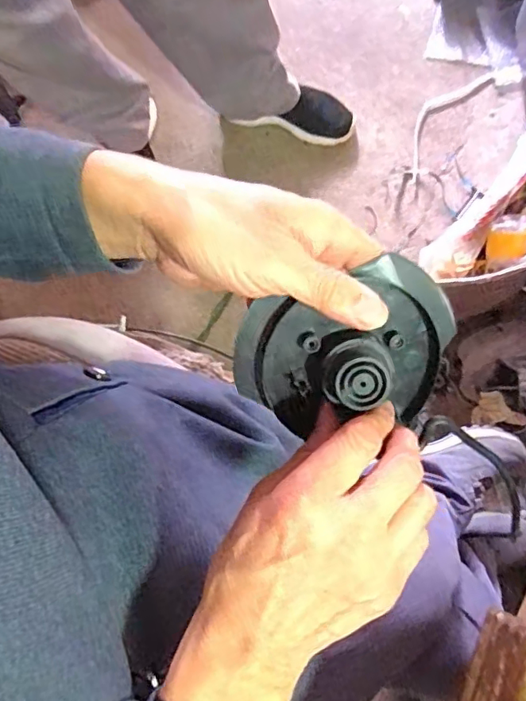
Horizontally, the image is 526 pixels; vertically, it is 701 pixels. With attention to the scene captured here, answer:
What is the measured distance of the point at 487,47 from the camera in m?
1.12

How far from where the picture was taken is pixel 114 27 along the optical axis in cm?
128.6

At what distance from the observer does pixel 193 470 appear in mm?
418

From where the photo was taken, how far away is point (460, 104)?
1.09 m

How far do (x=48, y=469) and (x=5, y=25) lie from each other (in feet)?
2.14

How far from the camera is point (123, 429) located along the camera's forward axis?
38.3cm

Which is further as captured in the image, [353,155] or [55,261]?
[353,155]

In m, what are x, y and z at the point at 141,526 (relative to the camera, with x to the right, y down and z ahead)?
(-0.071, 0.107, 0.342)

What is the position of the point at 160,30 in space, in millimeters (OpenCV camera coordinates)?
(-152, -498, 890)

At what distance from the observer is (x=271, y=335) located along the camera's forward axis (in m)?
0.30

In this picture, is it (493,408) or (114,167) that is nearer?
(114,167)

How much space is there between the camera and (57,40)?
2.690 ft

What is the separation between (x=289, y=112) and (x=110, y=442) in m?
0.88

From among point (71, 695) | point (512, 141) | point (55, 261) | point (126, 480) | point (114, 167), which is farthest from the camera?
point (512, 141)

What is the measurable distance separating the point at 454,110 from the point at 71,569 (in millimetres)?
1125

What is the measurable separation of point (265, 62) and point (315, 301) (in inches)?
33.24

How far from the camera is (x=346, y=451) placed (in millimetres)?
260

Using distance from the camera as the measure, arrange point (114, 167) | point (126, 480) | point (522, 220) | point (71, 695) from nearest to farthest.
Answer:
1. point (71, 695)
2. point (114, 167)
3. point (126, 480)
4. point (522, 220)

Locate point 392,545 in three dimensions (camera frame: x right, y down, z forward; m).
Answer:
(0.063, 0.094, 0.258)

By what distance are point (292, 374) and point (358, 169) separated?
903 millimetres

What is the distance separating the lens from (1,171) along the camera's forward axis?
287mm

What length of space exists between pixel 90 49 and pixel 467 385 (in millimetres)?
799

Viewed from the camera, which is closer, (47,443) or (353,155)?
(47,443)
